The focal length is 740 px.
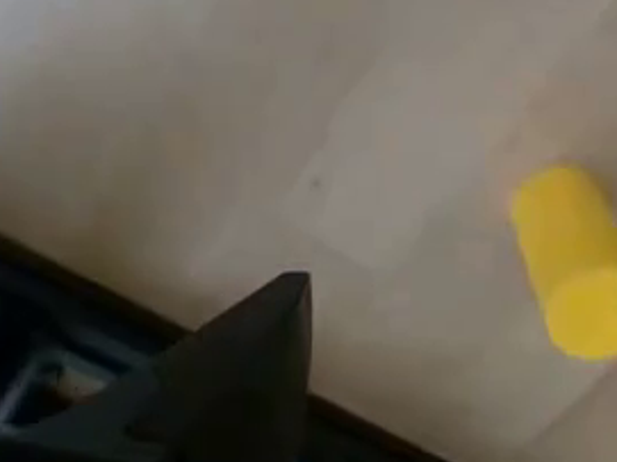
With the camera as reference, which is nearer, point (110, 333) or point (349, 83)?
point (349, 83)

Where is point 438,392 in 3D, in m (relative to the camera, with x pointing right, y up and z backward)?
(0.052, -0.063, -0.291)

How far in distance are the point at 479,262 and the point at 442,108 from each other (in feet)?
0.199

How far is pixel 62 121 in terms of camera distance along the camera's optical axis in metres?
0.241

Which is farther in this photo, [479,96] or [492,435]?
[492,435]

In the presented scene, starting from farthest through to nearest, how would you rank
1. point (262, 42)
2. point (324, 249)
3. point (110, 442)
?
1. point (324, 249)
2. point (262, 42)
3. point (110, 442)

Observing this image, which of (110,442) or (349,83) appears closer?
(110,442)

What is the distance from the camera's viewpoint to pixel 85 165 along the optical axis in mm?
249

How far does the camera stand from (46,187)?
25.4cm

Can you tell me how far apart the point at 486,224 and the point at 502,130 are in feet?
0.114

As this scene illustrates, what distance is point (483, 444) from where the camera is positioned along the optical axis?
0.996ft

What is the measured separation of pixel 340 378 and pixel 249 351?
0.705 feet

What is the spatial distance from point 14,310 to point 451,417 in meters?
0.166

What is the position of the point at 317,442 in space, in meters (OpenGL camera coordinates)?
(0.004, -0.076, -0.271)

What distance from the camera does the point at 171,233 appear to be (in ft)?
0.853

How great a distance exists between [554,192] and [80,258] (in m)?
0.163

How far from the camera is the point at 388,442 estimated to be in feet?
0.981

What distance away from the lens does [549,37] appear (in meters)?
0.214

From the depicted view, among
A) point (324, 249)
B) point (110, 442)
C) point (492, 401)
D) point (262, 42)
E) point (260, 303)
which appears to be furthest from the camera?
point (492, 401)

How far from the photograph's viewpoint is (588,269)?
18.8 centimetres

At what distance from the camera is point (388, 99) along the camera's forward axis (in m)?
0.228

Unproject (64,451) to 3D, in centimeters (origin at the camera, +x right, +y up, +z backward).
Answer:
(-1.7, -1.6, -5.7)

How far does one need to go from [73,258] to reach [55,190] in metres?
0.027
